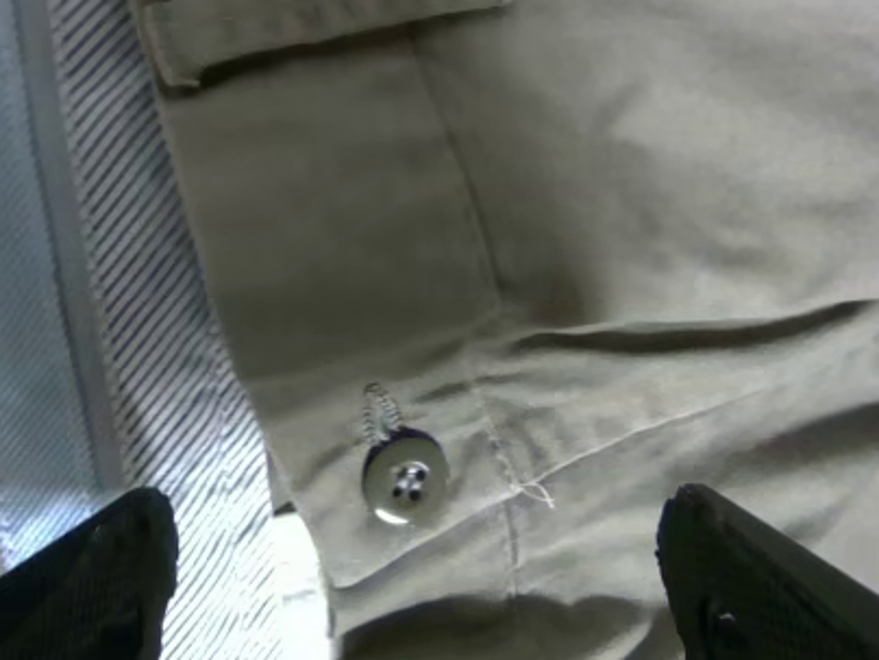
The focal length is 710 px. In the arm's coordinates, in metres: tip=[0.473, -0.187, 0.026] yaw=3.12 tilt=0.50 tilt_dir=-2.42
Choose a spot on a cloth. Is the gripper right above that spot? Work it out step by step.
Cloth: pixel (673, 210)
Going straight down, the gripper lands at: (366, 465)
Error right in the picture ≈ 0.056 m
Error up in the picture ≈ 0.041 m
Picture right, in the arm's axes = (cos(yaw), sin(yaw)) = (cos(3.12), sin(3.12)) = (-1.000, 0.022)
Picture up, in the arm's axes = (-sin(yaw), cos(yaw)) = (-0.022, -1.000)
Move = error right × picture right + error up × picture up = 0.056 × (-1.000, 0.022) + 0.041 × (-0.022, -1.000) = (-0.057, -0.040) m
New position = tip + move = (0.473, -0.187) + (-0.057, -0.040) = (0.416, -0.227) m
Distance to move = √((-0.057)² + (-0.040)²) = 0.070 m
Lined up (within 0.02 m)? 0.070 ≥ 0.02, so no
